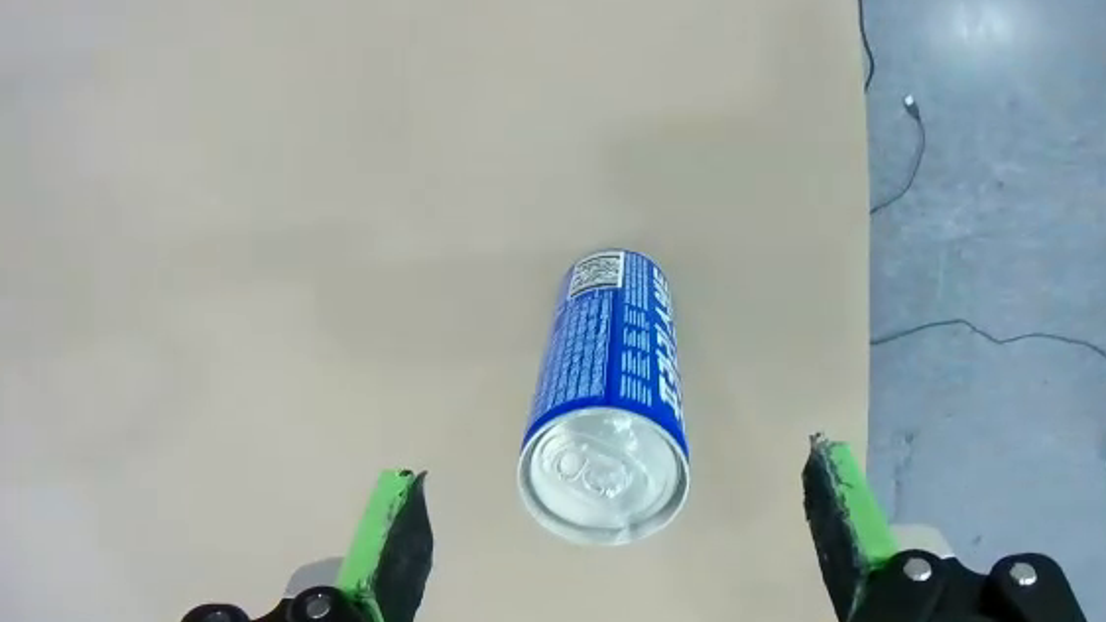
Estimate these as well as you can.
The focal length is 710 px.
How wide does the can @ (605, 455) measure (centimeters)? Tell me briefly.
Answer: The estimated width of the can @ (605, 455) is 4.7 centimeters.
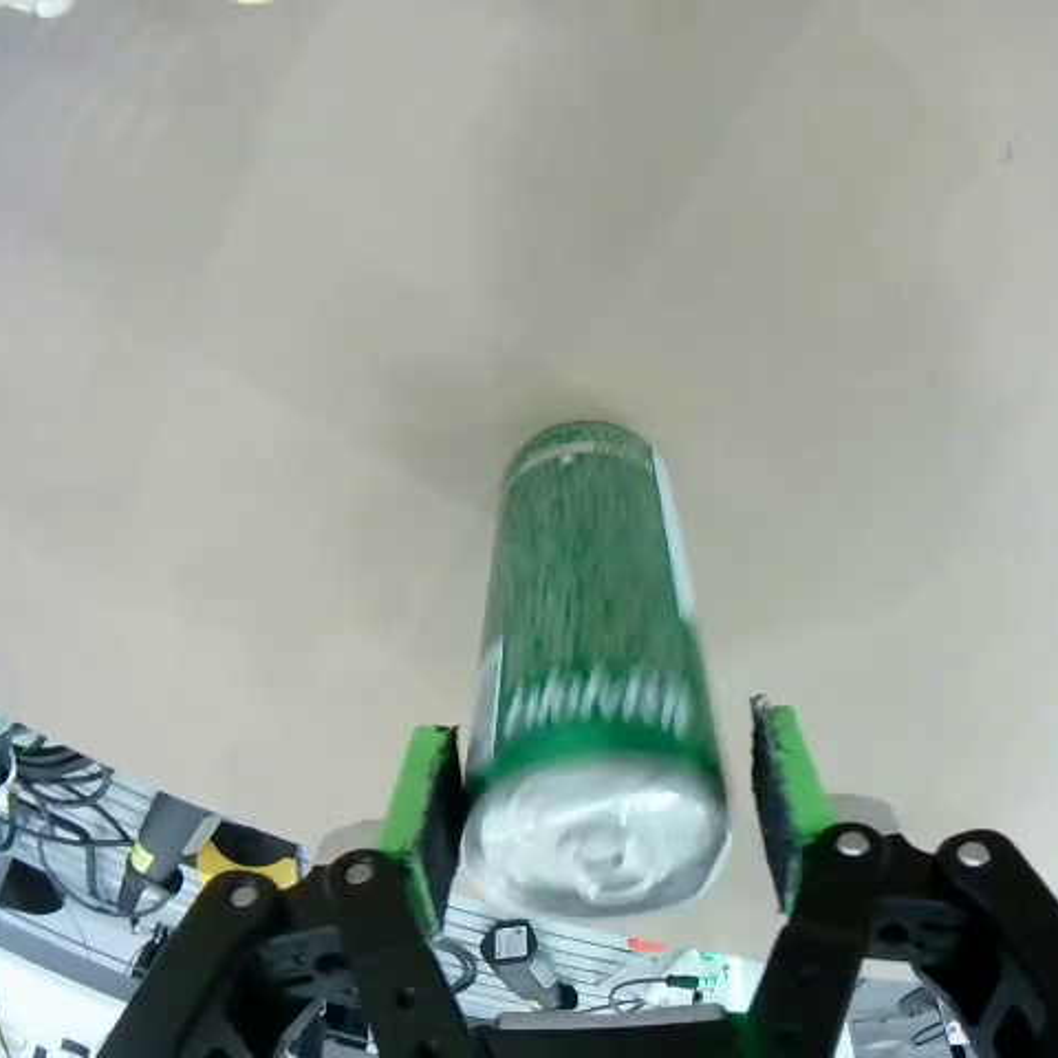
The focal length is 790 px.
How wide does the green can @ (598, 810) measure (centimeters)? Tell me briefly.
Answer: The estimated width of the green can @ (598, 810) is 4.4 centimeters.
